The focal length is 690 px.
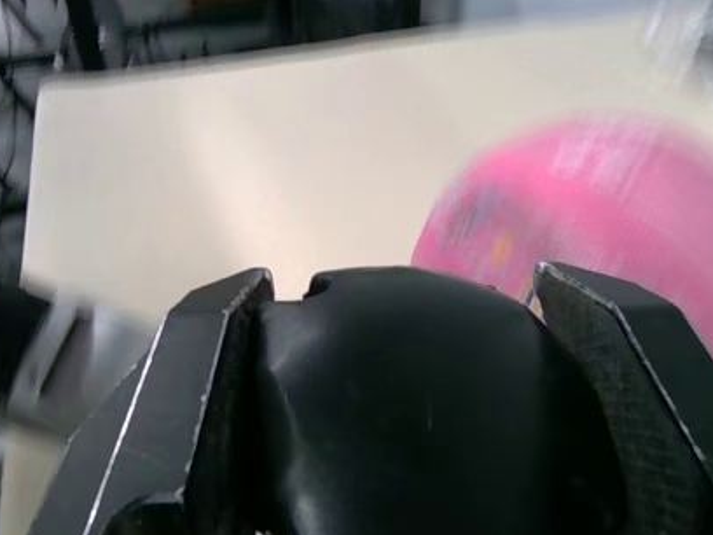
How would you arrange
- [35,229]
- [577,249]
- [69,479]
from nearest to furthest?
1. [69,479]
2. [577,249]
3. [35,229]

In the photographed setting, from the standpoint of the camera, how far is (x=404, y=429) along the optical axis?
0.069 meters

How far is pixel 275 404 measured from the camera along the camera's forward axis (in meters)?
0.071

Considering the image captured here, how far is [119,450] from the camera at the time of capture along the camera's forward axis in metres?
0.061

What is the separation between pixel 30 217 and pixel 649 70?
0.609 meters

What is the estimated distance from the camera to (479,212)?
28.5 cm

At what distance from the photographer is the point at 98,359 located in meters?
0.284

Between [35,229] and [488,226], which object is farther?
[35,229]

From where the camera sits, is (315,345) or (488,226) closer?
(315,345)

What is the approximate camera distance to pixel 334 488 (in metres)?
0.065

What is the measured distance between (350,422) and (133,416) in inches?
0.82

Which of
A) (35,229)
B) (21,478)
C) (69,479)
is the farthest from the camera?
(35,229)

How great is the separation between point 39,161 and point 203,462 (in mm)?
617

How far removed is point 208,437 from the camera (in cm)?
6.4

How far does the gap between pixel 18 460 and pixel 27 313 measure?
124 millimetres

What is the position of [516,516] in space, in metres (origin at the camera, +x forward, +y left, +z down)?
(0.066, -0.015, 0.023)

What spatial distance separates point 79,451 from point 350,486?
0.98 inches

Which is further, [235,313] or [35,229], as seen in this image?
[35,229]

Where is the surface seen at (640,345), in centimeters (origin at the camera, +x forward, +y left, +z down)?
(7.0, -2.8, 0.8)

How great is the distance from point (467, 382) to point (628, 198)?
0.210 m

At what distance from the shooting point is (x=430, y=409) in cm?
7.0

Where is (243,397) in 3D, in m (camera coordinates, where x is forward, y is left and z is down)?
(0.077, 0.013, 0.014)

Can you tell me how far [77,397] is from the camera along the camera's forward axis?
276 mm
